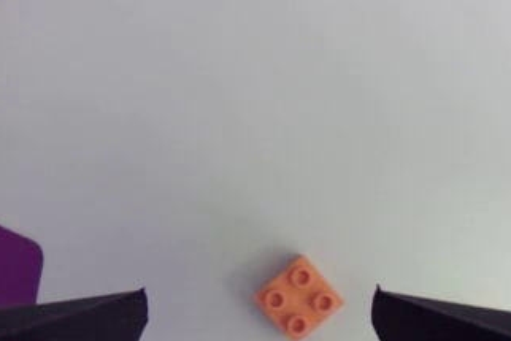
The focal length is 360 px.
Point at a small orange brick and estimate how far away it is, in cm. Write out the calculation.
Location: (299, 298)
Edge pixels: (274, 321), (323, 278)
Size in pixels = sqrt((323 - 274)^2 + (321 - 278)^2) = 65 px
True size ≈ 3.1 cm
Distance from the camera = focal length * true size / size in pixels = 360 * 3.1 / 65 = 17.2 cm
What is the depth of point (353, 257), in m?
0.18
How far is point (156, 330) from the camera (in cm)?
18.8
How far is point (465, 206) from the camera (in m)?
0.18
